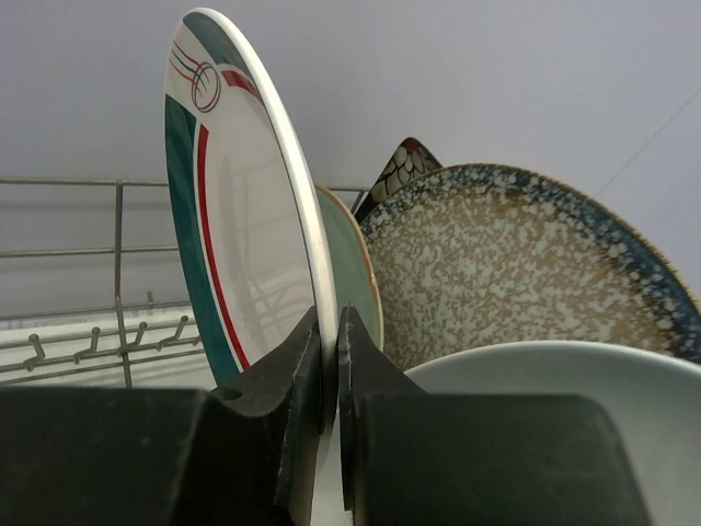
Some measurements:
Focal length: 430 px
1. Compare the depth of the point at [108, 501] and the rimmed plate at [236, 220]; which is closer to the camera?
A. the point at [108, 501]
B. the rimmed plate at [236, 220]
A
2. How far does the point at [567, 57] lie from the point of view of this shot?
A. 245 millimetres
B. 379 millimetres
B
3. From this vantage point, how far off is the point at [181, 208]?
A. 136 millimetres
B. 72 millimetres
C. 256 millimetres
C
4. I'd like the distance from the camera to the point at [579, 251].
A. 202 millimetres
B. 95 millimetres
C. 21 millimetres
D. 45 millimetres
A
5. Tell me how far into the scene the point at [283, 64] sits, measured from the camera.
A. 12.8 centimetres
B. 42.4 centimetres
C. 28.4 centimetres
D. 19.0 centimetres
C
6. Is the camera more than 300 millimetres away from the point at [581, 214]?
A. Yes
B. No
B
